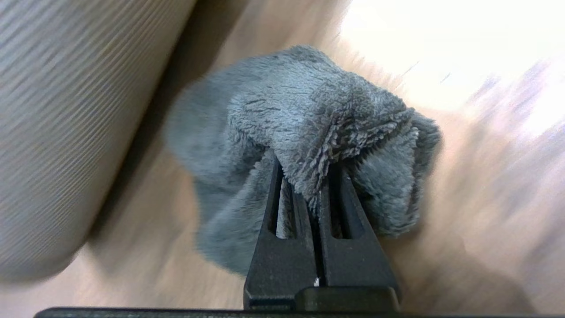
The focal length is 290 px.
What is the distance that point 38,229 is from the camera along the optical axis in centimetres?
20.0

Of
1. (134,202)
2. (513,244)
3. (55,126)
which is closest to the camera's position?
(513,244)

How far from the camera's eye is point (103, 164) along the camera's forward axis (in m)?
0.202

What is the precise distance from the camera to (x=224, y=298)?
0.698 feet

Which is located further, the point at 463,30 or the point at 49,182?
the point at 49,182

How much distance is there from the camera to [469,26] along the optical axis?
0.406 feet

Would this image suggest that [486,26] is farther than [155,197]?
No

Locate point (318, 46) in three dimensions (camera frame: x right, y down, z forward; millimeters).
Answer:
(18, -64, 161)

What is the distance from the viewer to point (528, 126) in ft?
0.379

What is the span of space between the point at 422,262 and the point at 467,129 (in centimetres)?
6.6

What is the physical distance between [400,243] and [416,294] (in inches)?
1.02

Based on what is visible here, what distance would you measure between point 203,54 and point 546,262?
224mm

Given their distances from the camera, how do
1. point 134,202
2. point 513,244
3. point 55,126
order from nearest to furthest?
1. point 513,244
2. point 55,126
3. point 134,202

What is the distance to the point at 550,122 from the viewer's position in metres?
0.112

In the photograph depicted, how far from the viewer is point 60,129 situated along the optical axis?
0.520ft

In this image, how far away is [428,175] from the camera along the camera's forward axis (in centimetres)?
13.6

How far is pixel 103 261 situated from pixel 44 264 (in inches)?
2.67

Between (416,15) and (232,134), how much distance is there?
10.6cm

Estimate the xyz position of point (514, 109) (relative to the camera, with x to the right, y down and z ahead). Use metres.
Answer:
(0.095, -0.021, 0.117)

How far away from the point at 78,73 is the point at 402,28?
163mm

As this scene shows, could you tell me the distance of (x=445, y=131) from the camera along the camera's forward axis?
13.2cm

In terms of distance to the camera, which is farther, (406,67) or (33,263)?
(33,263)

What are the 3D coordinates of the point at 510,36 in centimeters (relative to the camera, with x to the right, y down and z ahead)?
(9.2, -5.1, 11.7)
